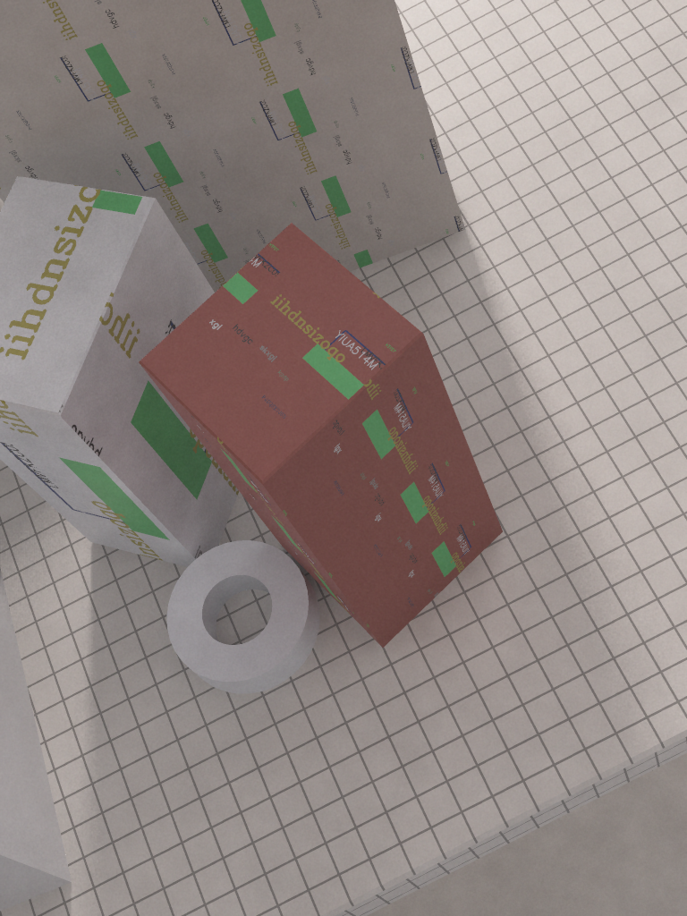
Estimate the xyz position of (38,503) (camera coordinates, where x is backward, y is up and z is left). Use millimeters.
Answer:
(-704, -22, 147)

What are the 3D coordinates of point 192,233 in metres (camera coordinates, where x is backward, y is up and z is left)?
(-0.658, 0.101, 0.068)

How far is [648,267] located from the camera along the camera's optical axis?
2.216ft

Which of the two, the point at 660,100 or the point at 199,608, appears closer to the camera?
the point at 199,608

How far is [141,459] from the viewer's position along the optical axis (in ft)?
1.919

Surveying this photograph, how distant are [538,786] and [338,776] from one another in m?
0.084

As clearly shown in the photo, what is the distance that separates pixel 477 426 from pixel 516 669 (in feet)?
0.380

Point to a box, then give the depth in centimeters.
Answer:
[332, 429], 48.1 centimeters

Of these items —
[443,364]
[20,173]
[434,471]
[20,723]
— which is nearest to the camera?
[434,471]

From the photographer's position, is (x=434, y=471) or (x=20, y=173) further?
(x=20, y=173)

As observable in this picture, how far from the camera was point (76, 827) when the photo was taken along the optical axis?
63.0cm

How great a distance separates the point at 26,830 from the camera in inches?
23.46

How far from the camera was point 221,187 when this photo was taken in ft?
2.086

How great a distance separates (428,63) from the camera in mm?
757

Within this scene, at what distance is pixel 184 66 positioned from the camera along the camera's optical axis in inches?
22.38

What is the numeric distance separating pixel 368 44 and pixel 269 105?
0.048m

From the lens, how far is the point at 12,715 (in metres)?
0.632

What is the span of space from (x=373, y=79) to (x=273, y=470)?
208 mm
